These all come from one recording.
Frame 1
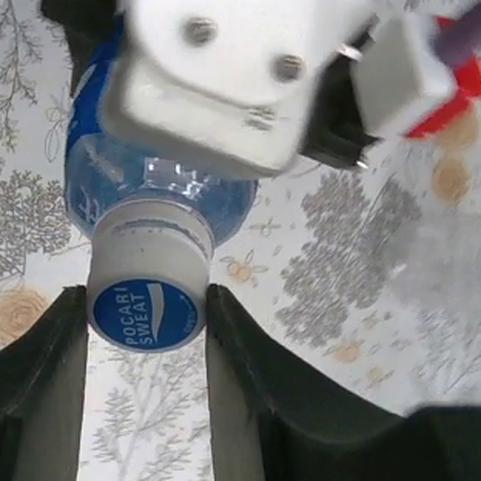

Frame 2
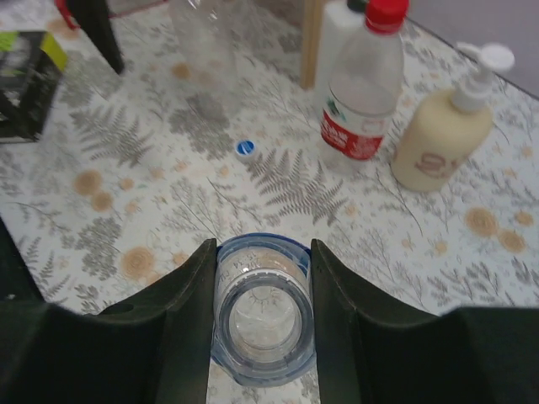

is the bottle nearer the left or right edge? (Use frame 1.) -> left
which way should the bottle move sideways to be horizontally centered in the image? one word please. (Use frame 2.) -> left
